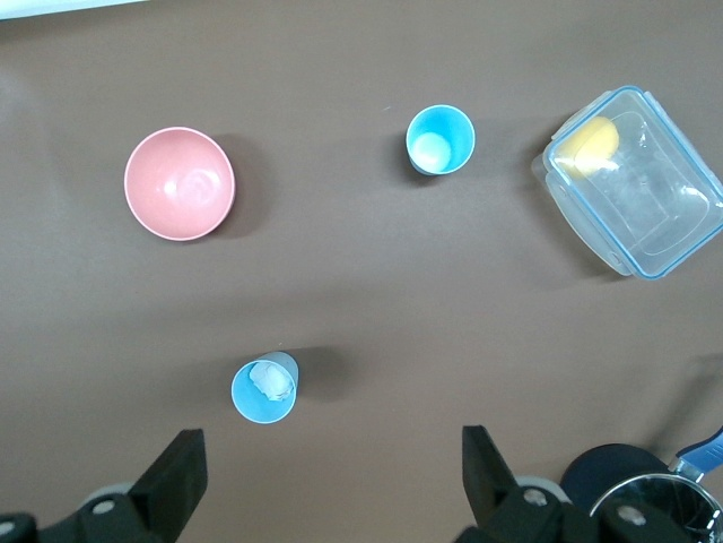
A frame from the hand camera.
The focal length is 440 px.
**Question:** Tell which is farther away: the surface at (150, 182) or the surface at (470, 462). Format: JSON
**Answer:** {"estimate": "surface at (150, 182)"}

